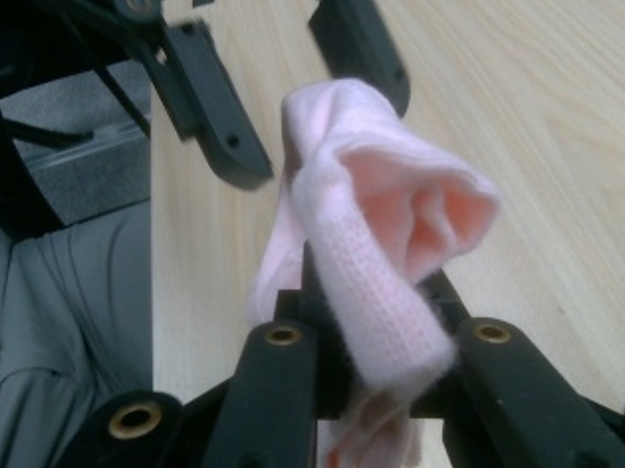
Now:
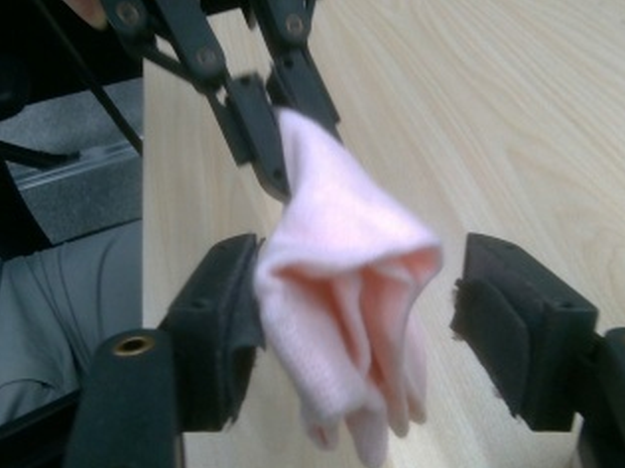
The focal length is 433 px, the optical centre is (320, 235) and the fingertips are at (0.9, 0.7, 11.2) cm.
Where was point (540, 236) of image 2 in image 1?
[585, 215]
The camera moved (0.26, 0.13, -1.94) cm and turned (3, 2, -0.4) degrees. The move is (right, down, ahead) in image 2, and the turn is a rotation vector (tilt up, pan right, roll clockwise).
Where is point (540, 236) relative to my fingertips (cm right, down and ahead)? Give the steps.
Match in image 1: (585, 215)
Lens distortion: small
Without the rotation = (585, 215) rotated by (-3, -2, 0.4) degrees = (564, 240)
Shift in x = 564 - 540 = 24 px
Pixels from centre = 564 - 320 = 244 px
Depth = (focal length × move right - pixels from centre × move ahead) / shift = (433 × 0.26 - 244 × (-1.94)) / 24 = (112.58 - (-473.36)) / 24 = 585.94 / 24 = 24.4 cm
Right of the camera = (x - centre x) × depth / focal length = (540 - 320) × 24.4 / 433 = 12.4 cm
Down from the camera = (y - centre y) × depth / focal length = (236 - 235) × 24.4 / 433 = 0.1 cm
From the fingertips = (right, down, depth) - fingertips = (12.4, 0.1, 24.4) - (0.9, 0.7, 11.2) = (11.5, -0.6, 13.2) cm
If I closed now, would that point be between the fingertips? no
